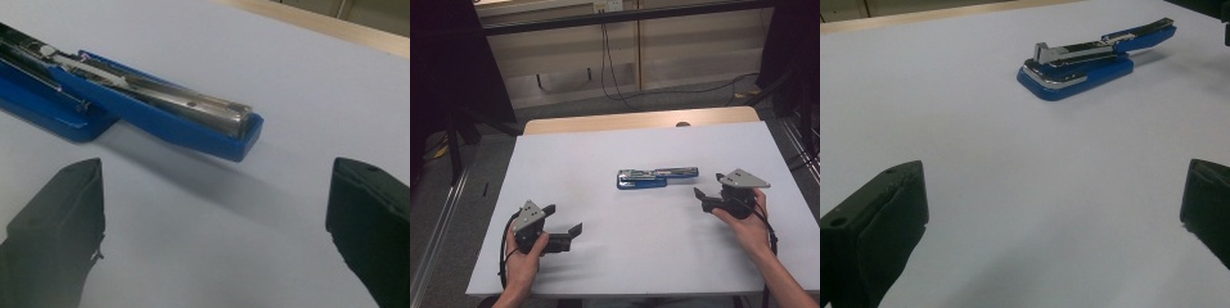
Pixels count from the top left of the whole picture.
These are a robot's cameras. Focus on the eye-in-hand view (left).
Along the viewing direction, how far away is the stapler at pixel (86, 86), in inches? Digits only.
7.0
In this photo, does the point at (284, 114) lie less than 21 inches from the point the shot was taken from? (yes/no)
Yes.
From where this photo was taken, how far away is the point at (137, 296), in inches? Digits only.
5.2
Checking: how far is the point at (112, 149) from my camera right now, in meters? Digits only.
0.186
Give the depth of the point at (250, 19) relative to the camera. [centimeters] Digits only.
32.6
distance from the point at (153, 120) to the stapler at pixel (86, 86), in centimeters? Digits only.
4.2
